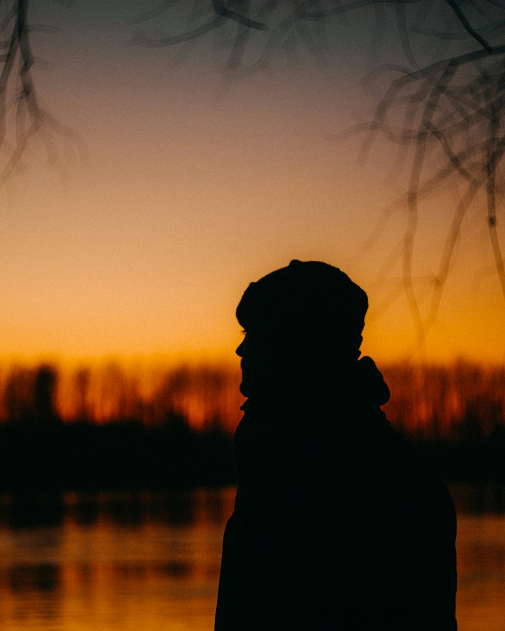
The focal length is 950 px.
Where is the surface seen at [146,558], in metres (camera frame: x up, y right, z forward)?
(-8.56, -3.73, 33.62)

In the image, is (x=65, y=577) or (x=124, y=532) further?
(x=124, y=532)

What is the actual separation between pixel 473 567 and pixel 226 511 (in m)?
37.3

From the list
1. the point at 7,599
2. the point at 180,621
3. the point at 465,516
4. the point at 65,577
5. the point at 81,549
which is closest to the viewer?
the point at 180,621

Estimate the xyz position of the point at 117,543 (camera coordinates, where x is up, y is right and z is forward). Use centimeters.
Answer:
(-966, -571, 4028)

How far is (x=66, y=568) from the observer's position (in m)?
30.7

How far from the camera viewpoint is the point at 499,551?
113 ft

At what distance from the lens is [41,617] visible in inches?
795

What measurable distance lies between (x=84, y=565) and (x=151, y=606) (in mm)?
10831

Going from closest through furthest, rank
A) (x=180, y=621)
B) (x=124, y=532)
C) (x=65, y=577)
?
1. (x=180, y=621)
2. (x=65, y=577)
3. (x=124, y=532)

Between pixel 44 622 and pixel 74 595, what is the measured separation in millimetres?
4587

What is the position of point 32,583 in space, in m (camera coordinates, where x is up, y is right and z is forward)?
(-7.44, -6.12, 26.47)

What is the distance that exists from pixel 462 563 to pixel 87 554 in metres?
14.1

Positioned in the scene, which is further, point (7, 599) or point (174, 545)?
point (174, 545)

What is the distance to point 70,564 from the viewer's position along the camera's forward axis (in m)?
32.3

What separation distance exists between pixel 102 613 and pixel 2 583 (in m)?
6.64

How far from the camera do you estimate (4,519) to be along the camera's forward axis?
59688 millimetres

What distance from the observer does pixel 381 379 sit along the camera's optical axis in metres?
2.77

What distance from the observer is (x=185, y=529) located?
48219 mm

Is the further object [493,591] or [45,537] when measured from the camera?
[45,537]

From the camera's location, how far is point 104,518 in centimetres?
6112

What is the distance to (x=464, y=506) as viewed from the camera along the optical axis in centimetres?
6844

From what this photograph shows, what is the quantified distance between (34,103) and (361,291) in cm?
119
